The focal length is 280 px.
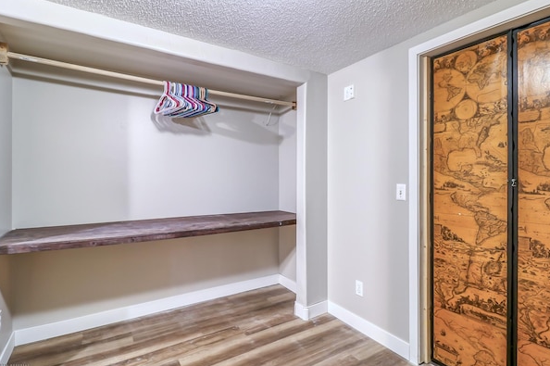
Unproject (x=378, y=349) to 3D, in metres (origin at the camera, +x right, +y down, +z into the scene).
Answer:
(0.74, 1.19, 2.02)

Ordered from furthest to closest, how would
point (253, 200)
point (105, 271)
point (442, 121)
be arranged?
point (253, 200), point (105, 271), point (442, 121)

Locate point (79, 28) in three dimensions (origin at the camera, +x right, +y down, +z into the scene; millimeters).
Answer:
(-1098, -868, 1545)

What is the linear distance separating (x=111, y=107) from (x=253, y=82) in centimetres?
120

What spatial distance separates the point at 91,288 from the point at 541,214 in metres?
3.02

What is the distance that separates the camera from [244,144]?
2.98 m

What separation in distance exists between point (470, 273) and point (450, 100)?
1.06 m

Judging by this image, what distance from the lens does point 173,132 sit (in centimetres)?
258

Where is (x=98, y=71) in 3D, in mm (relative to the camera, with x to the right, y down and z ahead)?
(-1172, -740, 1835)

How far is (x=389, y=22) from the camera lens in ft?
5.53

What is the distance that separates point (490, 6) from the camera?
150 cm

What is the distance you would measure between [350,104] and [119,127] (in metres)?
1.95

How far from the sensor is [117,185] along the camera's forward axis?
2.33m

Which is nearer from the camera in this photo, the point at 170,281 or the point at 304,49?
the point at 304,49

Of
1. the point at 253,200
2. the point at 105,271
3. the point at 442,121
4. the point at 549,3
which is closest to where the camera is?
the point at 549,3

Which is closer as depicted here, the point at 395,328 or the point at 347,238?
the point at 395,328

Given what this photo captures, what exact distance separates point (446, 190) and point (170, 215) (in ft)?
7.27

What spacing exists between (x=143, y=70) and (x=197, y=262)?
1.78 metres

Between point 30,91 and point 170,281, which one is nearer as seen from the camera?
point 30,91

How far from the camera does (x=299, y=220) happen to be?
8.11ft

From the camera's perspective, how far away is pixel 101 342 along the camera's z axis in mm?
2062

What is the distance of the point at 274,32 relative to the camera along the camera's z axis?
5.92 feet

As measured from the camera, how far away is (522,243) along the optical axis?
4.85 feet
